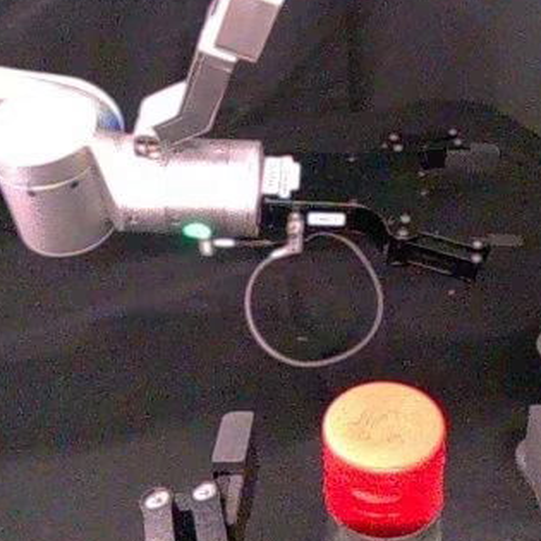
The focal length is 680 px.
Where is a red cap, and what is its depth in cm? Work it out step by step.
Pixel: (383, 454)
Edges: (384, 382), (384, 538)
Size in the image = 538 − 382 = 156 px
True size ≈ 3.5 cm
Depth = focal length × true size / size in the image = 680 × 3.5 / 156 = 15.3 cm
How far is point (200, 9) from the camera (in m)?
0.747
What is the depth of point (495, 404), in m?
0.400
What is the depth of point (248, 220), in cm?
38.2
